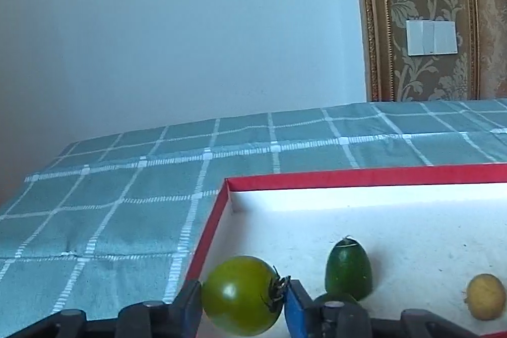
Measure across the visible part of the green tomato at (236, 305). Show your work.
Real span ~ 3.1 cm
Edge pixels: (220, 328), (267, 263)
Apparent span = sqrt((267 - 220)**2 + (328 - 263)**2) = 80 px
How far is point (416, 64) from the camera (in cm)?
82.2
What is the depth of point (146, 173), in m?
0.47
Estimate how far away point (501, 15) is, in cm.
88.5
